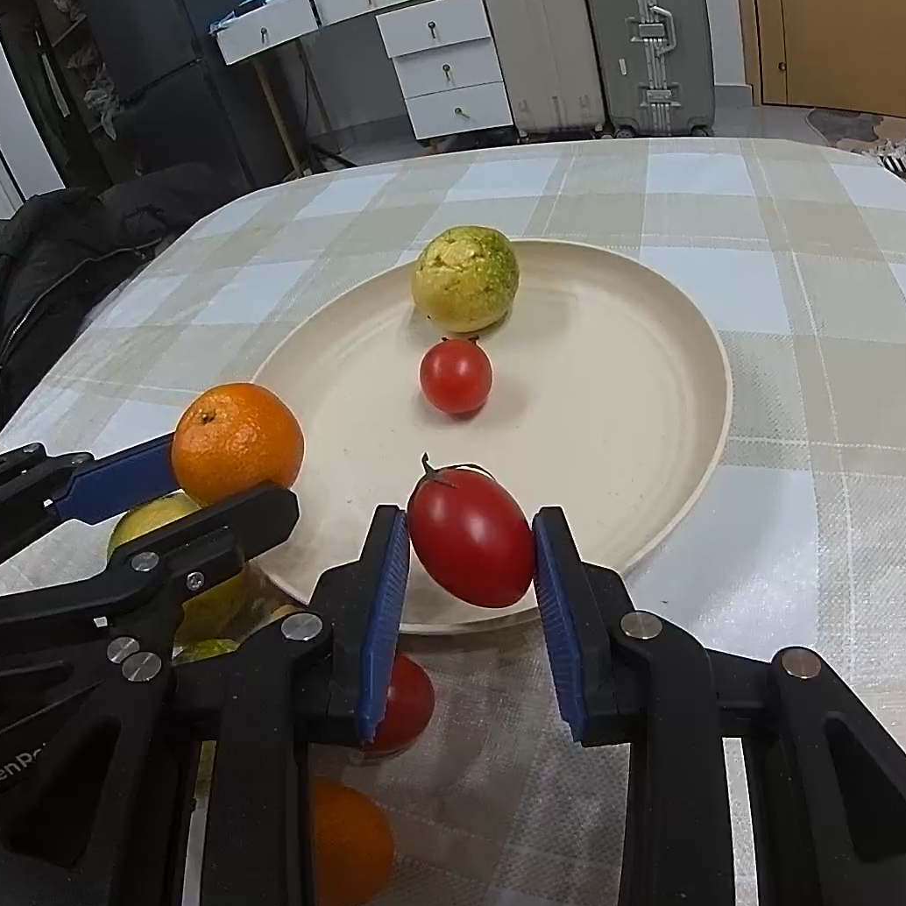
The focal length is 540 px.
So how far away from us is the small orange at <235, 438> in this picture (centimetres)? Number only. 13.9
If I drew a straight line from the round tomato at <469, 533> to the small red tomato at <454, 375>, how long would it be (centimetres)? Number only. 10.2
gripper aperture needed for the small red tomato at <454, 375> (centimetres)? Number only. 2.8
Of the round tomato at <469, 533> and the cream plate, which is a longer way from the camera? cream plate
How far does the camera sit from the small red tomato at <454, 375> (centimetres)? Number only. 20.5
